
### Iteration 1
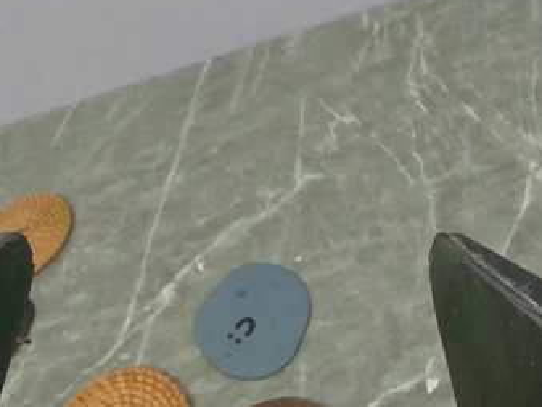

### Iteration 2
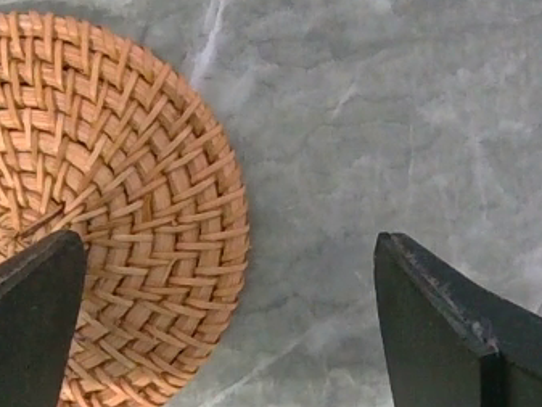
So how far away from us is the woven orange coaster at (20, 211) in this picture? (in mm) about 154 millimeters
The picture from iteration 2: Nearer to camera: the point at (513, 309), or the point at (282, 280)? the point at (513, 309)
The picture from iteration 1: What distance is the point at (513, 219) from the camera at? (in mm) about 477 millimeters
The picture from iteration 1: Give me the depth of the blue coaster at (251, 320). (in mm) about 488 millimeters
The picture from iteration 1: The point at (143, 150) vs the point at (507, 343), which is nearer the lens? the point at (507, 343)
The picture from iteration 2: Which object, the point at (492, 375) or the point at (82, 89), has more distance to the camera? the point at (82, 89)
